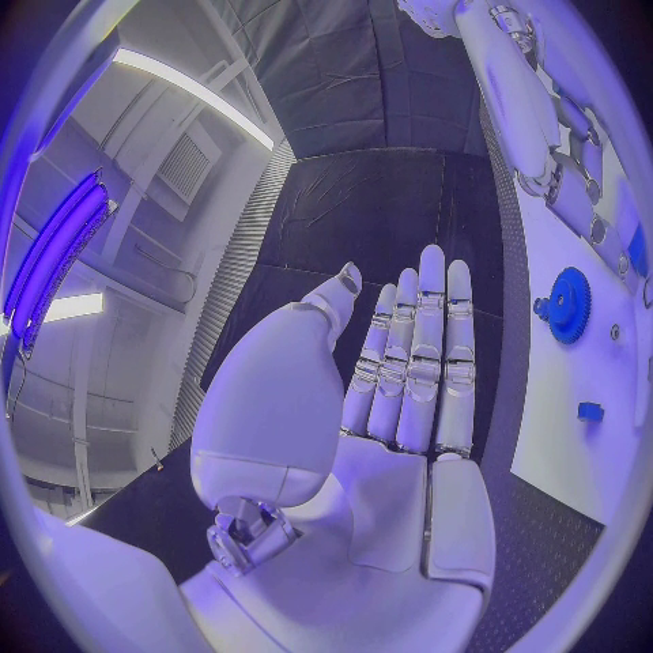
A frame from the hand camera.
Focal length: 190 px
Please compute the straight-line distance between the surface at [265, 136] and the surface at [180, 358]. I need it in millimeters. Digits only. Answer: 1799
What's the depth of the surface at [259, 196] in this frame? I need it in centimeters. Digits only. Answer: 124.9
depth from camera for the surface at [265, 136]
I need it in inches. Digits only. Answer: 51.6
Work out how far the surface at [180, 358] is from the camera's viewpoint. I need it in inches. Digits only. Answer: 51.9
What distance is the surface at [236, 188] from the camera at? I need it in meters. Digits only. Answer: 1.417
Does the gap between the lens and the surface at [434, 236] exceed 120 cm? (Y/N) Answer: N
